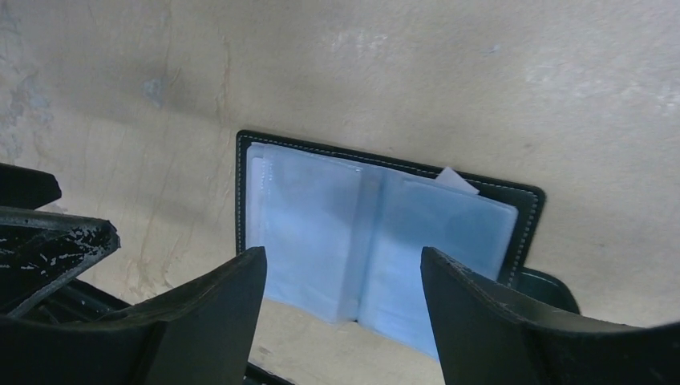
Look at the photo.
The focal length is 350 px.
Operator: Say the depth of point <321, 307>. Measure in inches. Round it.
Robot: 8
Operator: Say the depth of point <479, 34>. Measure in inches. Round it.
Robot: 6
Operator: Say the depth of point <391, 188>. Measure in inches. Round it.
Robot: 7
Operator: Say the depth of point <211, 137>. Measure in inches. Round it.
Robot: 8
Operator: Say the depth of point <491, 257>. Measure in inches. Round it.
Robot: 6
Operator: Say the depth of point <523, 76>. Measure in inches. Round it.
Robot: 6
